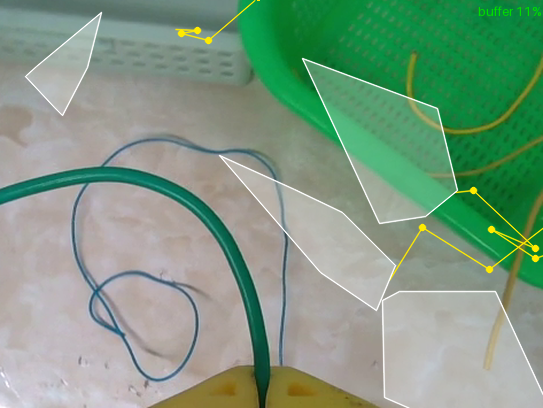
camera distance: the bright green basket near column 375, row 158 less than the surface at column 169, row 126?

Yes.

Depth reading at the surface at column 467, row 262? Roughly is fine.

The surface at column 467, row 262 sits about 13in away.

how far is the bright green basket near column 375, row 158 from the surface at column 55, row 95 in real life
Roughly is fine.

Looks like 9in.

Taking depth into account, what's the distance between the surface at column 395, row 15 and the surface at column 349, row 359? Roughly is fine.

Roughly 10in.

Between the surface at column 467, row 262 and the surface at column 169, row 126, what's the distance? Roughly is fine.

Just about 9in.

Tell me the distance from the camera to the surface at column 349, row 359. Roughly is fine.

It's 12in away.

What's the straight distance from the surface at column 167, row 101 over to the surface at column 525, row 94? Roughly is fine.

It comes to 10in.

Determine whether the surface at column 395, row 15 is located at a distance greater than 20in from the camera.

No.

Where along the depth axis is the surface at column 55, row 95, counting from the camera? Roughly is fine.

Maybe 13in.

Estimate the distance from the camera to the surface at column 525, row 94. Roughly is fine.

Looks like 13in.

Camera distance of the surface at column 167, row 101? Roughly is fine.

13in from the camera.

